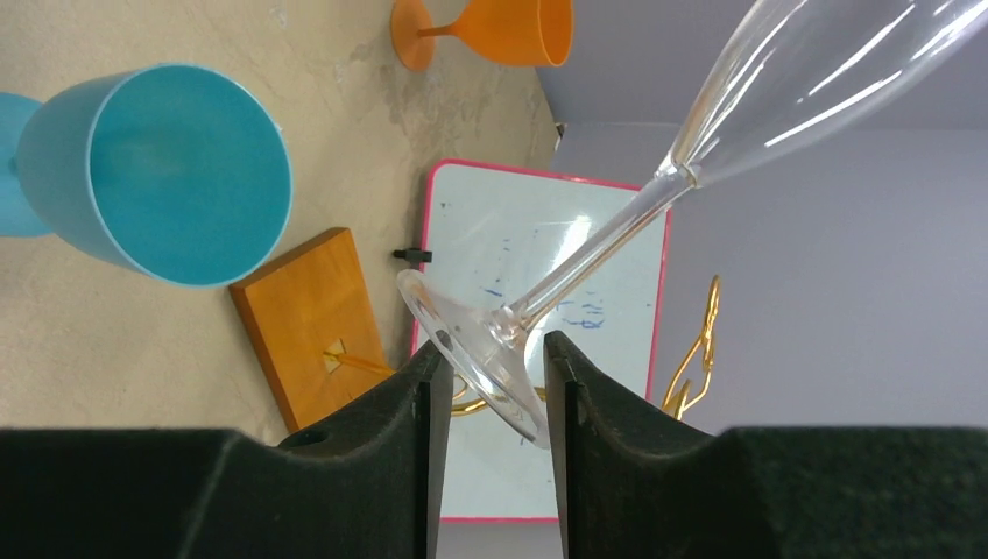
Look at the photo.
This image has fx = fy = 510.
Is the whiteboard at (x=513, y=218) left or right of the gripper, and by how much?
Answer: 1.3 cm right
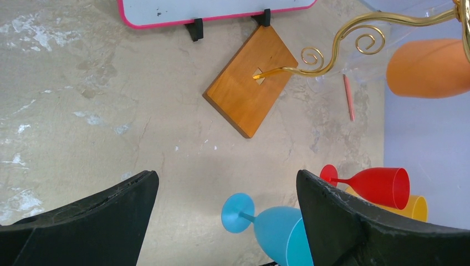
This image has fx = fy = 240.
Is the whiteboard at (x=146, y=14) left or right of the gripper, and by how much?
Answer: 12.0 cm left
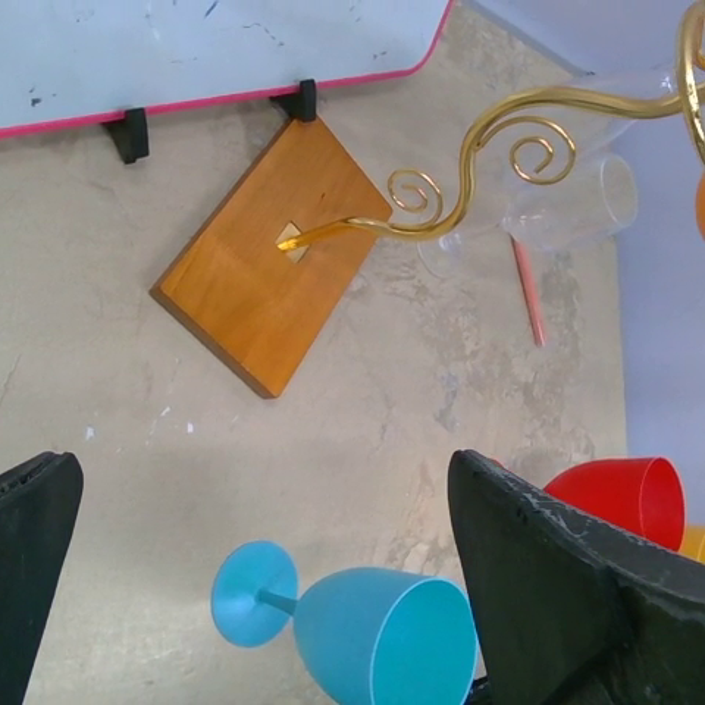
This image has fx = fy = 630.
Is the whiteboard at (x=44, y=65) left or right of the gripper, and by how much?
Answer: 13.2 cm left
